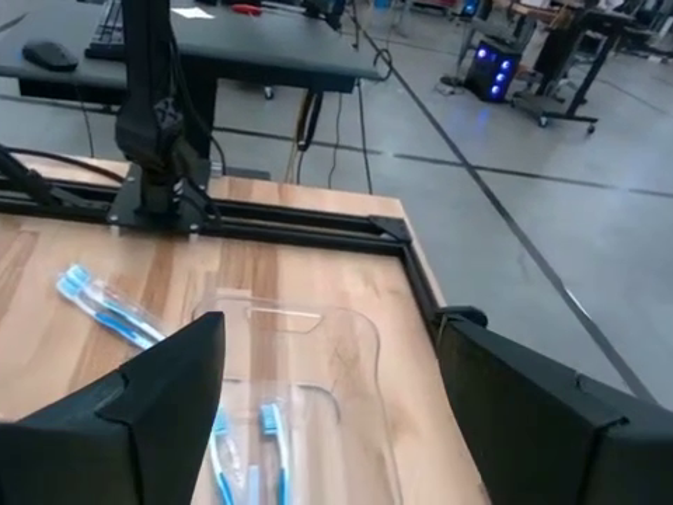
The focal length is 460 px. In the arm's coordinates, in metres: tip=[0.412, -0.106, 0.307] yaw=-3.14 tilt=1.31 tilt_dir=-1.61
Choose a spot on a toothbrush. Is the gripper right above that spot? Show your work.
Toothbrush: at (269, 413)
Spot straight below the gripper: below the image
Offset right in the image ≈ 0.026 m
Offset up in the image ≈ 0.193 m
Image right, in the arm's axes = (cos(yaw), sin(yaw)) = (cos(-3.14), sin(-3.14)) = (-1.000, -0.002)
Image up, in the arm's axes = (-sin(yaw), cos(yaw)) = (0.002, -1.000)
Move = offset right · image right + offset up · image up = 0.026 · (-1.000, -0.002) + 0.193 · (0.002, -1.000) = (-0.026, -0.193) m
New position = tip + move = (0.412, -0.106) + (-0.026, -0.193) = (0.386, -0.299) m
Length of the move = √((-0.026)² + (-0.193)²) = 0.195 m
Lined up (within 0.02 m)? 0.195 ≥ 0.02, so no
